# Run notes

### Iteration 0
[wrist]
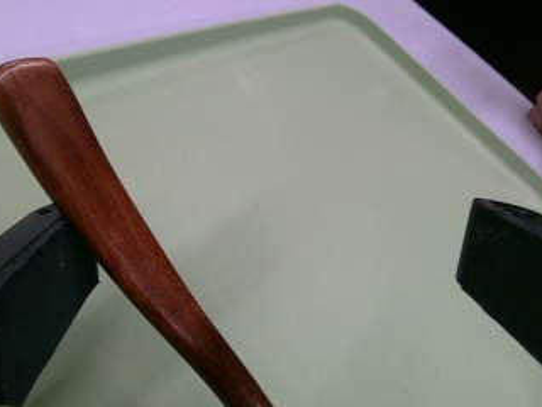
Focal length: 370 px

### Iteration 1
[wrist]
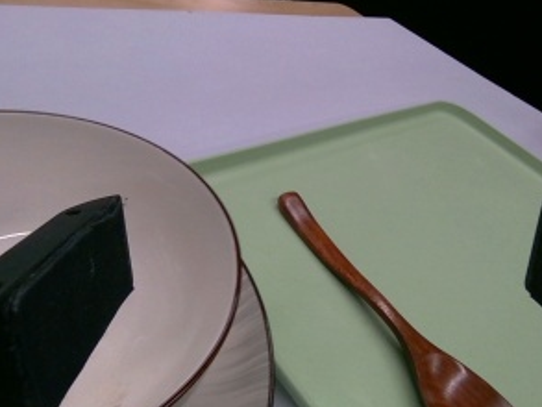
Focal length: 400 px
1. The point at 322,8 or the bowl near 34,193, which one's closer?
That's the bowl near 34,193.
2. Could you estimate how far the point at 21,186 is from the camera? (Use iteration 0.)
0.118 m, roughly.
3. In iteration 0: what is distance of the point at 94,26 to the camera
The depth is 0.181 m.
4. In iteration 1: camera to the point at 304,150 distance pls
I'd say 0.302 m.
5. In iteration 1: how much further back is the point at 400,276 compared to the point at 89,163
The point at 400,276 is farther by 0.092 m.
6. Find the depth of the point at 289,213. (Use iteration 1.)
I'd estimate 0.243 m.
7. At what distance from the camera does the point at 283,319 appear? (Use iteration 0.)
0.142 m or so.
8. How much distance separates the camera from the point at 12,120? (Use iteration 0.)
Depth: 0.058 m.
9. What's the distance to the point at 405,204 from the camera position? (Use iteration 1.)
It's roughly 0.293 m from the lens.
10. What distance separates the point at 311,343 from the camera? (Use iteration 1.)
0.190 m from the camera.
